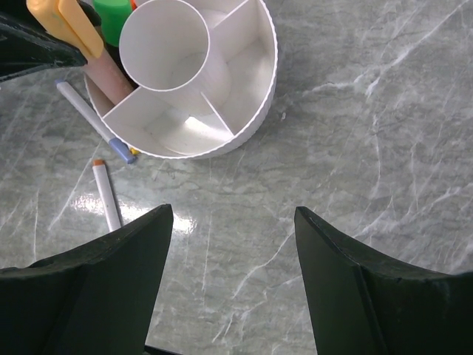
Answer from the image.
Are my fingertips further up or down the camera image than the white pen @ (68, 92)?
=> down
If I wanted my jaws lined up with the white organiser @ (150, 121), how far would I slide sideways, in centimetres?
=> left: 8.2 cm
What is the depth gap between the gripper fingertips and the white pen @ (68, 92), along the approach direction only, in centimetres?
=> 18.9 cm
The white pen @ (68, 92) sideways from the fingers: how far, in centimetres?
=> left: 18.6 cm
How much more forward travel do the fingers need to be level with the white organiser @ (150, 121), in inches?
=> 5.2 in
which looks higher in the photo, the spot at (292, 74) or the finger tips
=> the spot at (292, 74)
